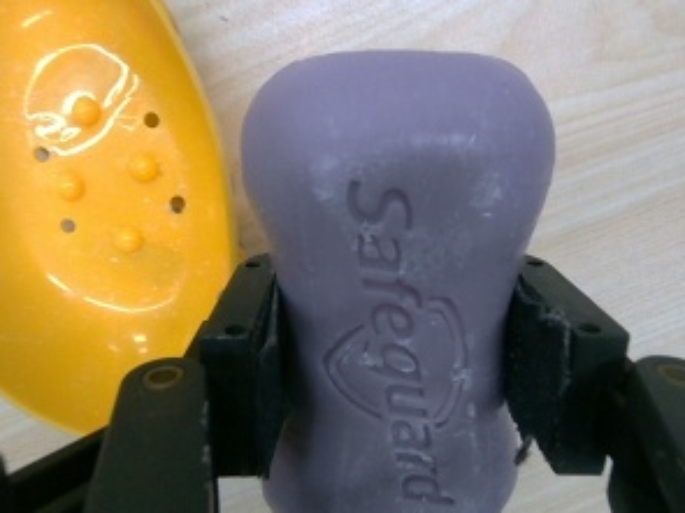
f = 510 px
Prompt: Measure the glossy orange soap dish located at x=54, y=193 to the spot at pixel x=616, y=356, straight line. Use centimetres. Tell me briefly.
Response: Close to 14.2 centimeters.

Prompt: Measure the spot at pixel x=126, y=145 to the spot at pixel x=26, y=372, straight line. Use centimetres. Tell me briefly.
Response: Close to 6.4 centimeters.

Prompt: Measure the spot at pixel x=159, y=374 to the spot at pixel x=470, y=349, straight line. Use centimetres. Tell me briefly.
Response: Close to 4.7 centimeters.

